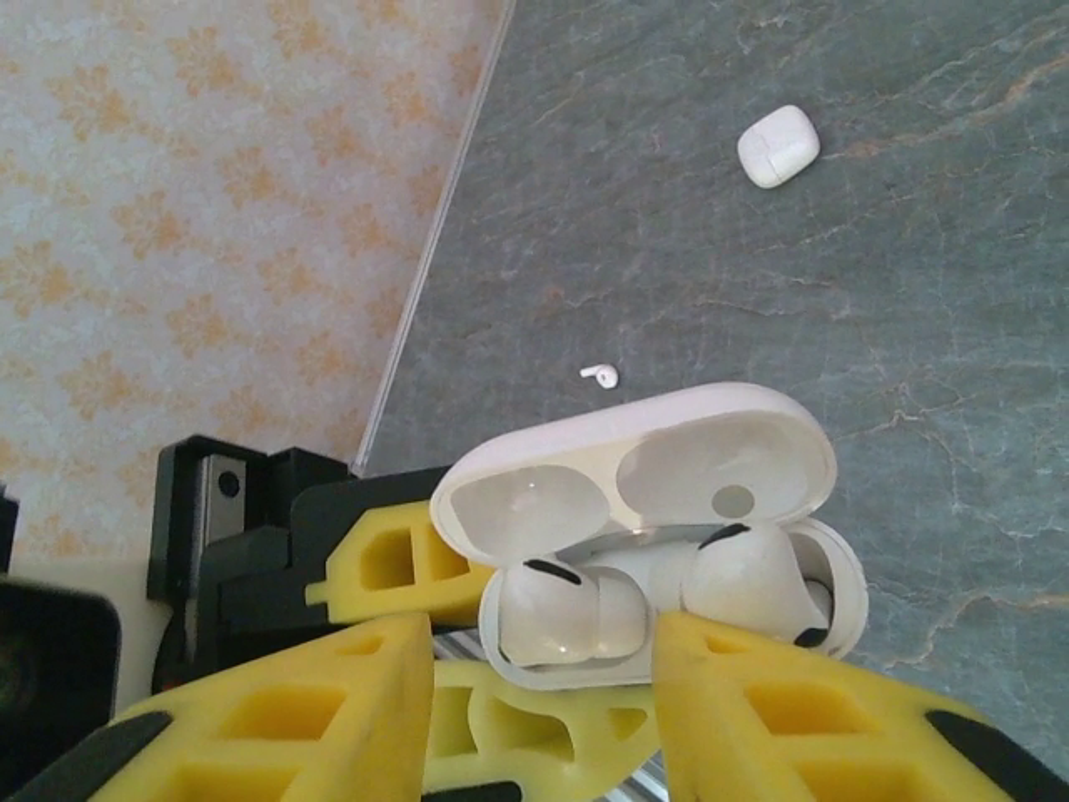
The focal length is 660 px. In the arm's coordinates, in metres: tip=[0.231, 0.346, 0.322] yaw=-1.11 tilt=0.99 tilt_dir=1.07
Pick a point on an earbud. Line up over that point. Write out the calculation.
Earbud: at (562, 617)
Going straight down, the gripper lands at: (549, 640)
Gap right in the picture ≈ 0.002 m
Gap up in the picture ≈ 0.004 m
Picture right, in the arm's axes = (cos(yaw), sin(yaw)) = (cos(-1.11), sin(-1.11)) = (0.445, -0.896)
Picture up, in the arm's axes = (-sin(yaw), cos(yaw)) = (0.896, 0.445)
Move = gap right × picture right + gap up × picture up = 0.002 × (0.445, -0.896) + 0.004 × (0.896, 0.445) = (0.004, 0.000) m
New position = tip + move = (0.231, 0.346) + (0.004, 0.000) = (0.235, 0.346) m
Length of the move = √(0.004² + 0.000²) = 0.004 m
Lined up to begin with (within 0.02 m)? 0.004 < 0.02, so yes
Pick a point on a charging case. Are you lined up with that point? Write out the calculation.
Charging case: at (714, 455)
Going straight down, the gripper lands at: (549, 640)
Gap right in the picture ≈ 0.025 m
Gap up in the picture ≈ 0.024 m
Picture right, in the arm's axes = (cos(yaw), sin(yaw)) = (cos(-1.11), sin(-1.11)) = (0.445, -0.896)
Picture up, in the arm's axes = (-sin(yaw), cos(yaw)) = (0.896, 0.445)
Move = gap right × picture right + gap up × picture up = 0.025 × (0.445, -0.896) + 0.024 × (0.896, 0.445) = (0.033, -0.012) m
New position = tip + move = (0.231, 0.346) + (0.033, -0.012) = (0.264, 0.334) m
Length of the move = √(0.033² + (-0.012)²) = 0.035 m
Lined up (within 0.02 m)? 0.035 ≥ 0.02, so no
